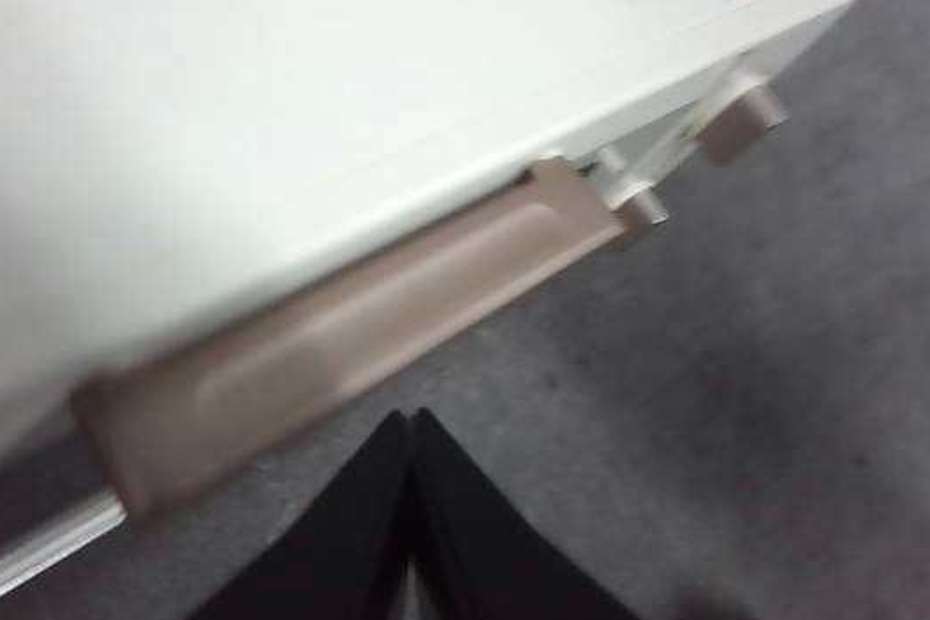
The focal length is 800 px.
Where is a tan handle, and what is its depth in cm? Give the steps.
Pixel: (347, 326)
Edge pixels: (102, 460), (611, 210)
Size in the image = √((611 - 102)² + (460 - 210)²) = 567 px
Actual size ≈ 13.3 cm
Depth = focal length × actual size / size in the image = 800 × 13.3 / 567 = 18.8 cm
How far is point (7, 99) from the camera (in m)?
0.156
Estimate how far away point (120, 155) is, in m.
0.156
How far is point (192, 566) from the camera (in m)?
0.314
